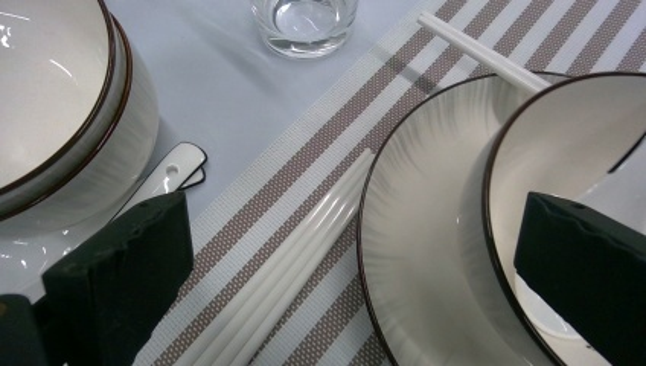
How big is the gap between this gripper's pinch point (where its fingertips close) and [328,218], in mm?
61

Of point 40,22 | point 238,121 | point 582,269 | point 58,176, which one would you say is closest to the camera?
point 582,269

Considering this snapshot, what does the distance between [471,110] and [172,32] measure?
0.642 feet

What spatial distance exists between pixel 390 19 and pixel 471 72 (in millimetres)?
65

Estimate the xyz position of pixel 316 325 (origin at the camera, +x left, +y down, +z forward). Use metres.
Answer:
(0.003, 0.068, 0.157)

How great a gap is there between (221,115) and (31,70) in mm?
88

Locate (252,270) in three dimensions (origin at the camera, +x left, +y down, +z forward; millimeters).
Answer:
(35, 44, 166)

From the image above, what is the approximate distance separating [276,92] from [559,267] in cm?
17.1

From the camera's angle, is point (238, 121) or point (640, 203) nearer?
point (640, 203)

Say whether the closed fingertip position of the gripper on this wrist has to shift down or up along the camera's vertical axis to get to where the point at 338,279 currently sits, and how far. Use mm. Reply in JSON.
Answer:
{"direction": "down", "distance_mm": 42}

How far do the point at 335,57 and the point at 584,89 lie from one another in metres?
0.136

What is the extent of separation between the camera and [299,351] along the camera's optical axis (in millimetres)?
153

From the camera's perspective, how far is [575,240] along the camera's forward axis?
6.8 centimetres

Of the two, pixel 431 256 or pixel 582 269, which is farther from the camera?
pixel 431 256

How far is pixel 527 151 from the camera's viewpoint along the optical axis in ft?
0.453

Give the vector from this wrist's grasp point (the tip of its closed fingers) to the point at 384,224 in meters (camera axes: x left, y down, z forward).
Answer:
(-0.021, 0.014, 0.046)

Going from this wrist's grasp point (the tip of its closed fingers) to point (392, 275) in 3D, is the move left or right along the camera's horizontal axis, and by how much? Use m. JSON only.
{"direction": "right", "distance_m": 0.024}

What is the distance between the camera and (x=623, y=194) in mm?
126

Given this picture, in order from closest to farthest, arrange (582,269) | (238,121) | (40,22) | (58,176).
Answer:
(582,269)
(58,176)
(40,22)
(238,121)

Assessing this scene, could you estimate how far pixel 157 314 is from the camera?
71mm

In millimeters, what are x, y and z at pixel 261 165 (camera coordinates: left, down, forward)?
(34, -10, 187)

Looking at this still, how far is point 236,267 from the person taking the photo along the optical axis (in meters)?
0.167

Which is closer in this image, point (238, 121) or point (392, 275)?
point (392, 275)

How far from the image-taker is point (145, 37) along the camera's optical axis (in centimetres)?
22.0

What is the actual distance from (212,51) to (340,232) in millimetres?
145

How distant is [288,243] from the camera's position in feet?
0.548

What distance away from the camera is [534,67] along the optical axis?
0.209 meters
